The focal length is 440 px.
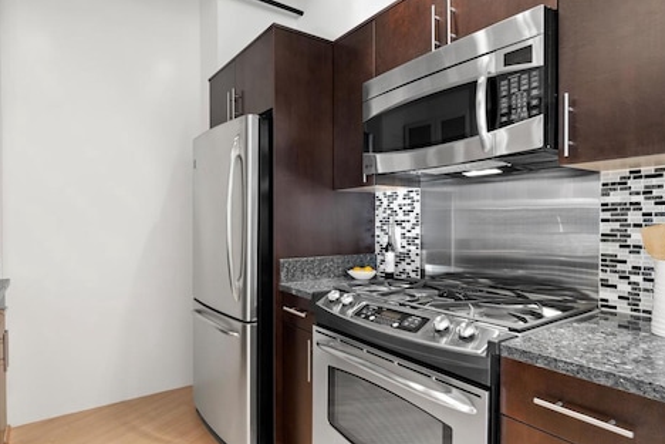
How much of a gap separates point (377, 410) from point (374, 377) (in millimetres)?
129

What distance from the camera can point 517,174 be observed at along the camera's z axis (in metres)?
2.05

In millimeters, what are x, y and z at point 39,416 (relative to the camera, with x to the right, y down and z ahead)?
(-1925, 1272, 2750)

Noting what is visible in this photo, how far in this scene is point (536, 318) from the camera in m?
1.46

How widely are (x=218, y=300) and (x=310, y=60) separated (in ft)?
4.73

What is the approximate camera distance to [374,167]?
218cm

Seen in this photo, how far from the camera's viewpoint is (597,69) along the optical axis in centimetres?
143

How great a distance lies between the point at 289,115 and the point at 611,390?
1834 mm

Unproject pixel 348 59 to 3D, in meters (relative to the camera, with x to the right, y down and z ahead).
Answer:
(0.08, -0.87, 2.40)

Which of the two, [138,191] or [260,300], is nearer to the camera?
[260,300]

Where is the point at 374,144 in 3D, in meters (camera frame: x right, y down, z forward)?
(0.20, -0.38, 2.19)

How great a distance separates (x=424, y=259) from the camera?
248 centimetres

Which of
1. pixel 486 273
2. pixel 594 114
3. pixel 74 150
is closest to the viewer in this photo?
pixel 594 114

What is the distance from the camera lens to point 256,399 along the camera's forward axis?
90.4 inches

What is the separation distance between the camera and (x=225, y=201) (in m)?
2.38

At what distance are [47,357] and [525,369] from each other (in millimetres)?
2913

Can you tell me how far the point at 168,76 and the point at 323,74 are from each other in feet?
4.85

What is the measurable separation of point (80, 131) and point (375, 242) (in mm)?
2149

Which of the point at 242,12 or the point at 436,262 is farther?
the point at 242,12

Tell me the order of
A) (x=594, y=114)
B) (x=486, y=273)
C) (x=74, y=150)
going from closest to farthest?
1. (x=594, y=114)
2. (x=486, y=273)
3. (x=74, y=150)

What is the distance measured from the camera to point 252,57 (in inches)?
99.1

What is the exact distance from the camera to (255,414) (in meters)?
2.29

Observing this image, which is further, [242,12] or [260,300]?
[242,12]
